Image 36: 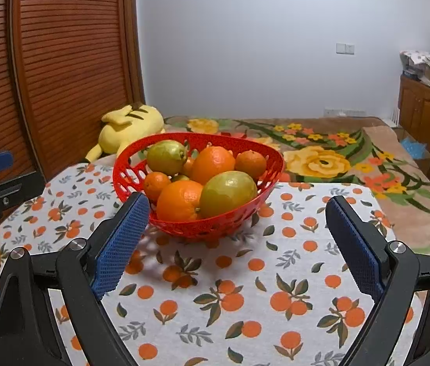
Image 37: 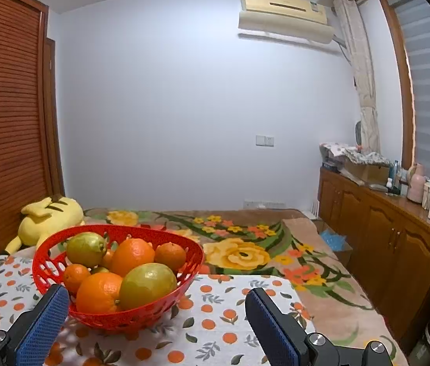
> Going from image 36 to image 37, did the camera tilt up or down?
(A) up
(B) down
(A)
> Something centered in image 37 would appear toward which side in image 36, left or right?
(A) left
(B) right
(B)
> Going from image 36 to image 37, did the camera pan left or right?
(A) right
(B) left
(A)
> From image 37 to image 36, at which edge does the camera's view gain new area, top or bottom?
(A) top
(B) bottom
(B)
